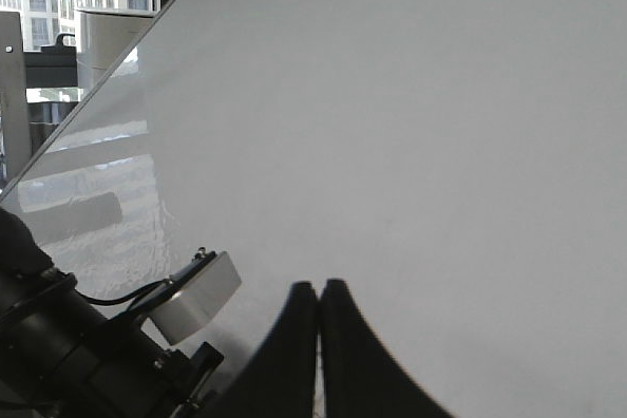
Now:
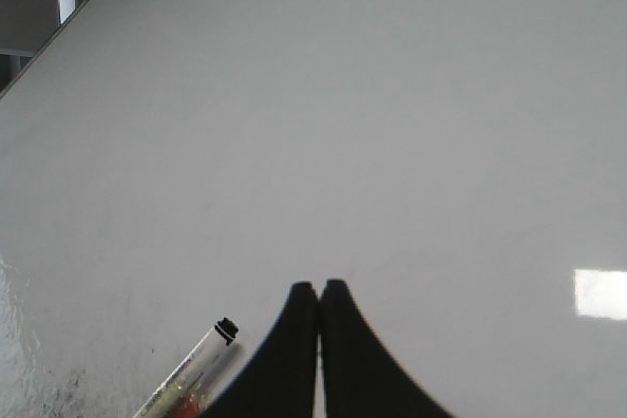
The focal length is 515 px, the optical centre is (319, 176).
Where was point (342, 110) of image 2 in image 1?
[599, 141]
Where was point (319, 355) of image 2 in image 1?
on the gripper
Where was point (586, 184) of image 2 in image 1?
out of view
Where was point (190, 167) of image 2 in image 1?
[370, 161]
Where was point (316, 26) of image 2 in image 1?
out of view
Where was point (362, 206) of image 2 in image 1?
[625, 316]
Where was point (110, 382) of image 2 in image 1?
hidden
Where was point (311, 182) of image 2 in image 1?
[541, 244]
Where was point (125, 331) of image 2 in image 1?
hidden
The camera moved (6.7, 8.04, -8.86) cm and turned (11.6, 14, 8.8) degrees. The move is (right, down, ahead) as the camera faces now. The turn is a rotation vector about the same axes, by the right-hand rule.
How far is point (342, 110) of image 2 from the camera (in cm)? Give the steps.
Match in image 1: (599, 141)
Lens distortion: small
With the camera's turn undone = (599, 141) rotated by (-11.6, -14, -8.8) degrees = (453, 215)
Disparity in x = 453 − 342 = 111 px
Pixels from centre = 453 − 319 = 134 px
Depth = (focal length × move right − pixels from centre × move ahead) ÷ disparity = (515 × 6.7 − 134 × (-8.86)) ÷ 111 = (3450.5 − (-1187.24)) ÷ 111 = 4637.74 ÷ 111 = 41.8 cm
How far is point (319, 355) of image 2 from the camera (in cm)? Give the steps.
Match in image 1: it moves with the camera, so can't triangulate
Depth ≈ 8.8 cm
